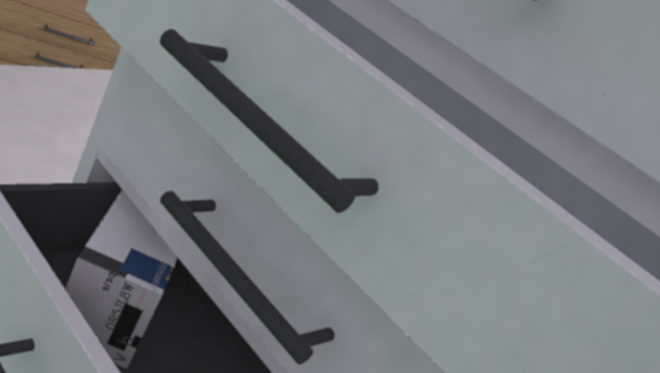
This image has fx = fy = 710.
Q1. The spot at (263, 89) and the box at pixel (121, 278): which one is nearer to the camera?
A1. spot at (263, 89)

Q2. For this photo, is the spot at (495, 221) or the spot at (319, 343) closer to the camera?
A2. spot at (495, 221)

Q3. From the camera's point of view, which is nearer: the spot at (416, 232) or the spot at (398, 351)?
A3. spot at (416, 232)

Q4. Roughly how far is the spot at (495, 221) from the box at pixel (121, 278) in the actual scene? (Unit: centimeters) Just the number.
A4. 27.3

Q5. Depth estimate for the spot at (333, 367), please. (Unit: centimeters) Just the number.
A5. 39.4

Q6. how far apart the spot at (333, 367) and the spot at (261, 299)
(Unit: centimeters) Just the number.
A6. 5.6

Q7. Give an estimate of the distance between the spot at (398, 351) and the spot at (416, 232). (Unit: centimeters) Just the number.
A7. 8.9

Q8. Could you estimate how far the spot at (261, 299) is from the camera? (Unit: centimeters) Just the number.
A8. 38.3

